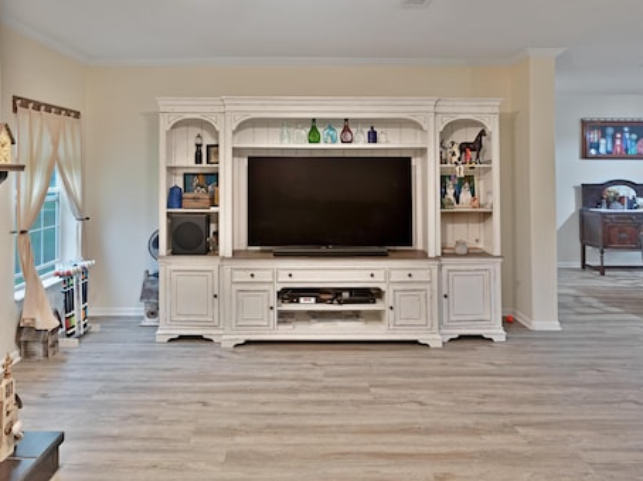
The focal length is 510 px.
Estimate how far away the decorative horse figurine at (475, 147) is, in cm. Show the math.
Opposite edges: (482, 128), (482, 163)
Actual size ~ 32.6 cm
Size in pixels = 163 - 128 = 35 px
Distance from the camera = focal length * actual size / size in pixels = 510 * 32.6 / 35 = 475.0 cm
